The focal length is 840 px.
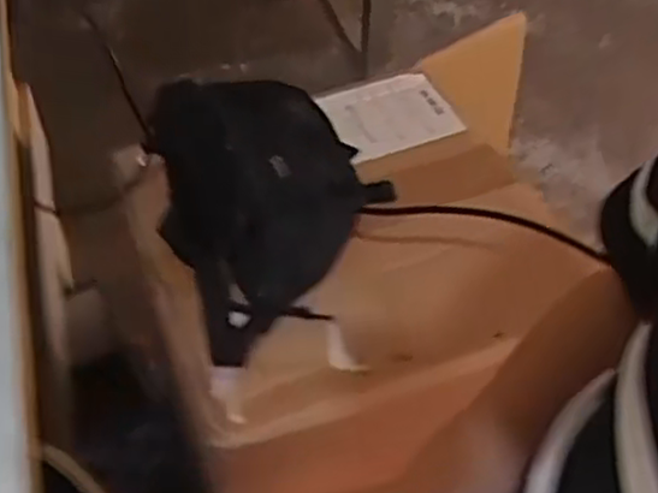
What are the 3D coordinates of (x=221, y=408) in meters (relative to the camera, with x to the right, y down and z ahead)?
(-0.079, 0.119, 0.621)

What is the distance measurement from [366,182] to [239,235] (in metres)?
0.142

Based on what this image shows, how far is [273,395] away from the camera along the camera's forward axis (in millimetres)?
624

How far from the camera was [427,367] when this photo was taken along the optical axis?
63.7 centimetres

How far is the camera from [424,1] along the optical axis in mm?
1886

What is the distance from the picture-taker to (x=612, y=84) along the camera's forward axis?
65.39 inches

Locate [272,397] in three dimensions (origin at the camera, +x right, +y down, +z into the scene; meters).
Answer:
(-0.042, 0.111, 0.623)

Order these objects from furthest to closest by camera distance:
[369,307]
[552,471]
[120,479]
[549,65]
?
[549,65] > [120,479] > [369,307] > [552,471]

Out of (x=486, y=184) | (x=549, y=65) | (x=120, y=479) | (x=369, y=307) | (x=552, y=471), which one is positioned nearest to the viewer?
(x=552, y=471)

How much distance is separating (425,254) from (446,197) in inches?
3.00

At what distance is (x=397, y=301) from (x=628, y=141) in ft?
3.936

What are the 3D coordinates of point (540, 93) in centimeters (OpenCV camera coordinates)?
(39.3, -28.6, 157.6)

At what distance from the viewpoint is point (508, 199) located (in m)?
0.771

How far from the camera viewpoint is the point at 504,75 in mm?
979

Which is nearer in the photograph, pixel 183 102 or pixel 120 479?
pixel 183 102

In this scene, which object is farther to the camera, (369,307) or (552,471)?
(369,307)

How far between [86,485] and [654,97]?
1422 mm

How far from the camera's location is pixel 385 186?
0.757 meters

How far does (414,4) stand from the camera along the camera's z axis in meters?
1.886

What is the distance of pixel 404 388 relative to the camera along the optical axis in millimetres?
627

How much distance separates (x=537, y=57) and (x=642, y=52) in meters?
0.268

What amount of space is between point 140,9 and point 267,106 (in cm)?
71.1

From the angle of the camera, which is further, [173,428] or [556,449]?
[173,428]
